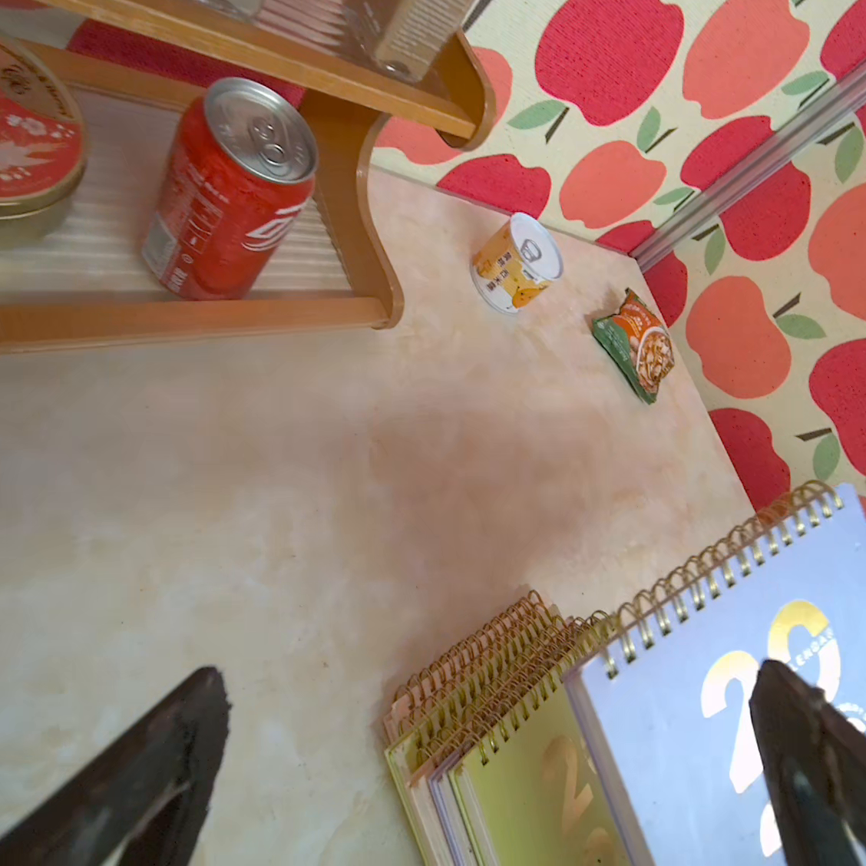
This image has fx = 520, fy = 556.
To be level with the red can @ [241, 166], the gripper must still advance 190 millimeters.
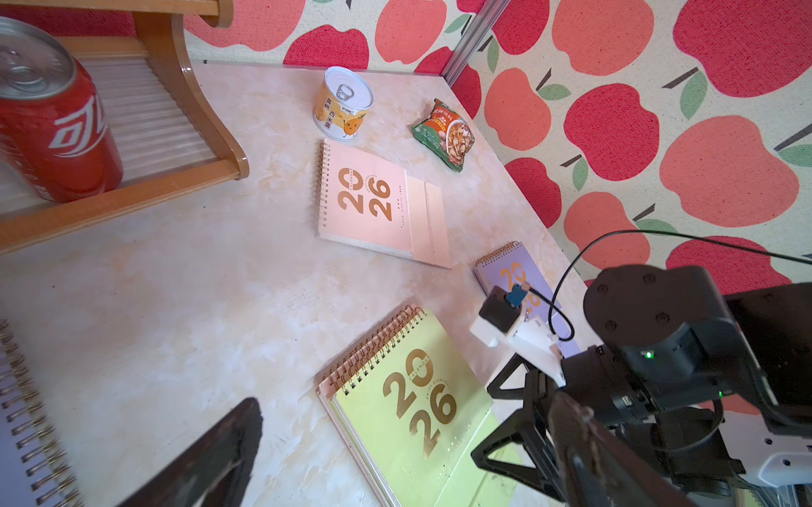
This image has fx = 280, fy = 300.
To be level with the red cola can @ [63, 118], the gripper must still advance 129 millimeters.
